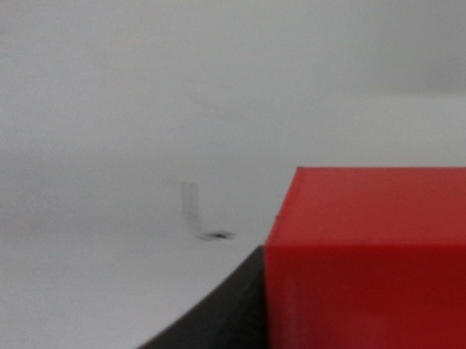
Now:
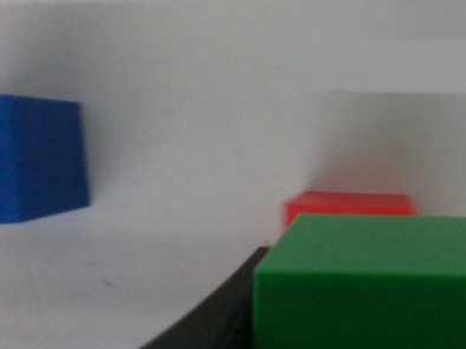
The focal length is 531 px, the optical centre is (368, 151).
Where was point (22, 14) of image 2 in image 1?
out of view
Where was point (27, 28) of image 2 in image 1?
out of view
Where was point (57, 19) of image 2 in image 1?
out of view
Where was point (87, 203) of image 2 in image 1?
out of view
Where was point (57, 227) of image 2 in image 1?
out of view
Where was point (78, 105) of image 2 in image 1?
out of view
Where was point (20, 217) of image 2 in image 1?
out of view
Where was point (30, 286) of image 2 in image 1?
out of view
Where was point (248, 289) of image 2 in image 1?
on the gripper
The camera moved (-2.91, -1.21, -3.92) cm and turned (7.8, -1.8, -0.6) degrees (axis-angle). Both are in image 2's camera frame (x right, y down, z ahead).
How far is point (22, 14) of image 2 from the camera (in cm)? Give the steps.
In image 1: out of view, so can't triangulate
Depth by eye ≈ 25.0 cm
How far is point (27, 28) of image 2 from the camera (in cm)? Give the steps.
In image 1: out of view, so can't triangulate
Depth by eye ≈ 25.0 cm
